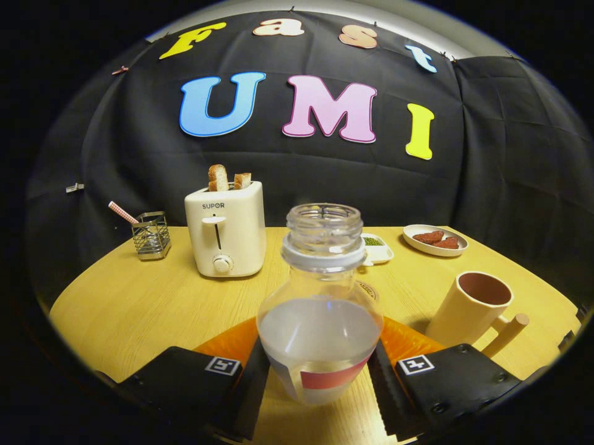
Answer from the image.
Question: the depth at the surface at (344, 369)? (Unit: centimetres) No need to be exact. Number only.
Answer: 7

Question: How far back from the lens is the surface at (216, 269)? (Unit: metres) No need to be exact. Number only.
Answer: 0.32

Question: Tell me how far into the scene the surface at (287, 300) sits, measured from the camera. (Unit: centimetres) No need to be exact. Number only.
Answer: 9

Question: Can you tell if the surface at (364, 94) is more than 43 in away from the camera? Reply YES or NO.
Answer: NO

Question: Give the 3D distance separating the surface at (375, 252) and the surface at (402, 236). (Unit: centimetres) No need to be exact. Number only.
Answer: 20

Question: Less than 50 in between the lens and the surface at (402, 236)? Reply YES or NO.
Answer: YES

